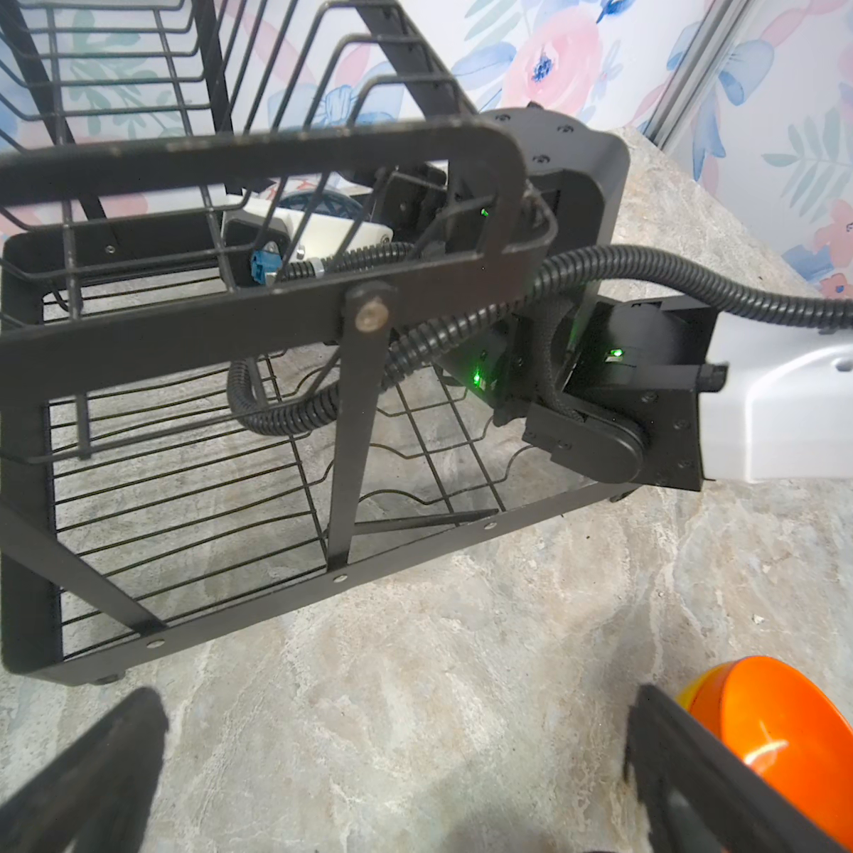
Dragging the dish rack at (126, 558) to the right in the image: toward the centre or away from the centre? Toward the centre
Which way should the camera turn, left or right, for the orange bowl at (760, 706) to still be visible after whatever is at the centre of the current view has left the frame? Right
